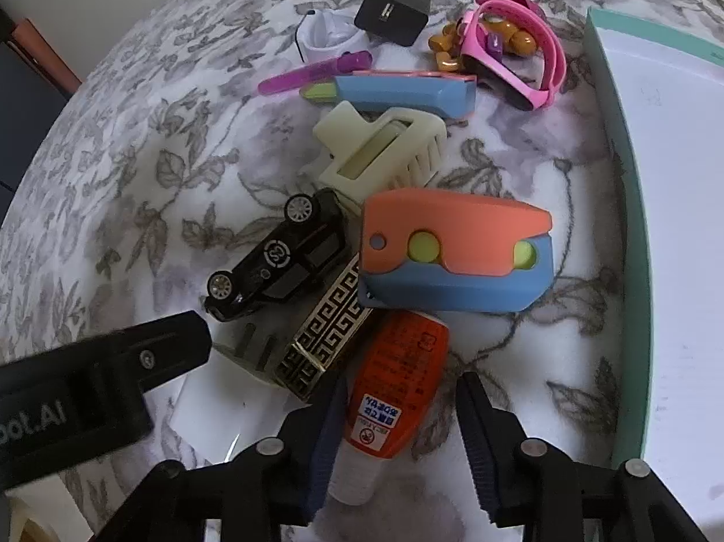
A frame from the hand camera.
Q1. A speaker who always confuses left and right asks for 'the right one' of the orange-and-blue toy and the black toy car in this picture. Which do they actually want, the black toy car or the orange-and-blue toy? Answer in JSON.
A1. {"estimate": "the black toy car"}

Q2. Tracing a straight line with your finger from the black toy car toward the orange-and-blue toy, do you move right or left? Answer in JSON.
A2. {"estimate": "right"}

